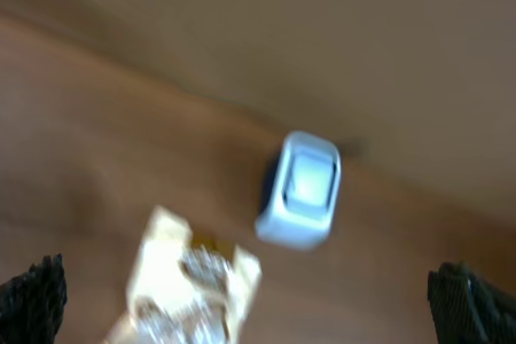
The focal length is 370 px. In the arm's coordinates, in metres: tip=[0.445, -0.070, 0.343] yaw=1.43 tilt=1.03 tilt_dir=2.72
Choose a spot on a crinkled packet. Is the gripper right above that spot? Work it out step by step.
Crinkled packet: at (195, 276)
Going straight down, the gripper lands at: (97, 338)
Offset right in the picture ≈ 0.088 m
Offset up in the picture ≈ 0.064 m
Picture right, in the arm's axes = (cos(yaw), sin(yaw)) = (cos(1.43), sin(1.43)) = (0.140, 0.990)
Picture up, in the arm's axes = (-sin(yaw), cos(yaw)) = (-0.990, 0.140)
Move = offset right · picture right + offset up · picture up = 0.088 · (0.140, 0.990) + 0.064 · (-0.990, 0.140) = (-0.051, 0.096) m
Target = tip + move = (0.445, -0.070) + (-0.051, 0.096) = (0.394, 0.026) m
Distance to move = √((-0.051)² + 0.096²) = 0.109 m
Lined up (within 0.02 m)? 0.109 ≥ 0.02, so no
